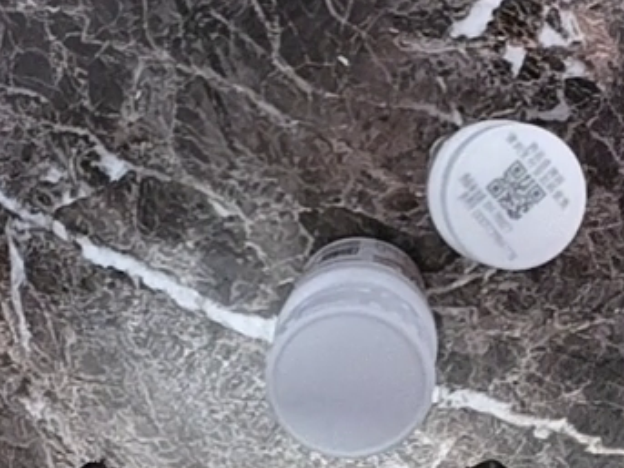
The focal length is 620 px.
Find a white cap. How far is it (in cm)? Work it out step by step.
Position in the image: (506, 179)
Edges: (492, 264), (520, 123)
Span in the image = √((520 − 492)² + (264 − 123)²) = 144 px
Actual span ≈ 2.5 cm
Depth = focal length × actual span ÷ span in the image = 620 × 2.5 ÷ 144 = 10.8 cm
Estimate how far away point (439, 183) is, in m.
0.119
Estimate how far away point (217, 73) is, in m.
0.159
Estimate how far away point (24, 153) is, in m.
0.170
